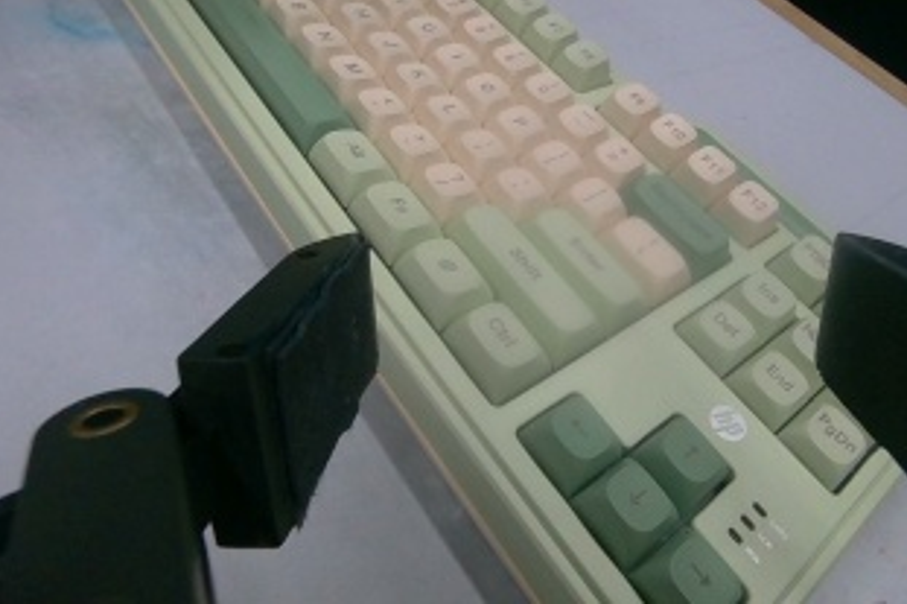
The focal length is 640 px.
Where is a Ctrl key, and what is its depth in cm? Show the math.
Position in the image: (500, 351)
Opposite edges: (473, 313), (523, 388)
Size in the image = sqrt((523 - 473)^2 + (388 - 313)^2) = 90 px
True size: about 2.2 cm
Depth = focal length * true size / size in the image = 640 * 2.2 / 90 = 15.6 cm
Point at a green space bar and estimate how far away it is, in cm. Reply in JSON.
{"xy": [310, 115], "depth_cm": 18.5}
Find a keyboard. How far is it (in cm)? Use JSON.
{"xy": [602, 266], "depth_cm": 17.6}
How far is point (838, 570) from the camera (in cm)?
17.1
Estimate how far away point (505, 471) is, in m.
0.138
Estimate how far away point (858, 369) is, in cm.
9.3
